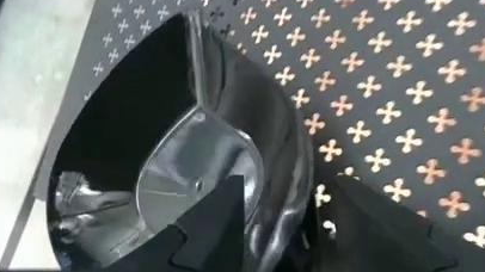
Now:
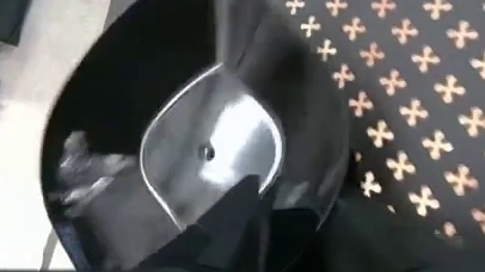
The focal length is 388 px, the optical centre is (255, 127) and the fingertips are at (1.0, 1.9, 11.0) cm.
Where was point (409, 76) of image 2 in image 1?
[355, 101]
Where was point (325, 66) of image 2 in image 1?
[284, 91]
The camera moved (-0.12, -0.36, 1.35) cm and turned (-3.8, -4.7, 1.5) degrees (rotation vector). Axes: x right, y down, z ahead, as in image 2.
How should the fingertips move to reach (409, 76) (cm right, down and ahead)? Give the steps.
Same point in image 1: (355, 101)
Lens distortion: small
Without the rotation = (355, 101) rotated by (3.8, 4.7, -1.5) degrees = (390, 71)
Parallax in x = 390 - 409 = -19 px
Pixels from centre = 390 - 255 = 135 px
Depth = (focal length × move right - pixels from centre × move ahead) / parallax = (388 × (-0.12) - 135 × 1.35) / (-19) = (-46.56 - 182.25) / (-19) = -228.81 / (-19) = 12.0 cm
Right of the camera = (x - centre x) × depth / focal length = (409 - 255) × 12.0 / 388 = 4.8 cm
Down from the camera = (y - centre y) × depth / focal length = (76 - 127) × 12.0 / 388 = -1.6 cm
From the fingertips = (right, down, depth) - fingertips = (4.8, -1.6, 12.0) - (1.0, 1.9, 11.0) = (3.8, -3.5, 1.0) cm
Between the fingers? no
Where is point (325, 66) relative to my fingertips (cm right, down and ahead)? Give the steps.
Same point in image 1: (284, 91)
Lens distortion: small, but the point shifts too little to triangulate reliably
Estimated depth ≈ 11.8 cm
Right of the camera = (x - centre x) × depth / focal length = (325 - 255) × 11.8 / 388 = 2.1 cm
Down from the camera = (y - centre y) × depth / focal length = (66 - 127) × 11.8 / 388 = -1.9 cm
From the fingertips = (right, down, depth) - fingertips = (2.1, -1.9, 11.8) - (1.0, 1.9, 11.0) = (1.1, -3.8, 0.8) cm
Between the fingers? no
